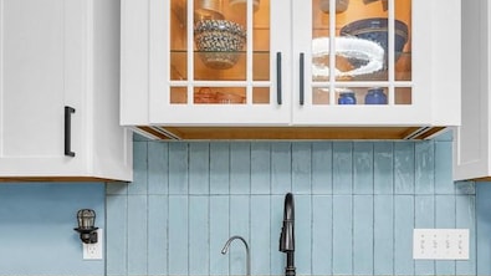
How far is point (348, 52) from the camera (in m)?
1.412
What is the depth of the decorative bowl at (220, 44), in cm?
141.6
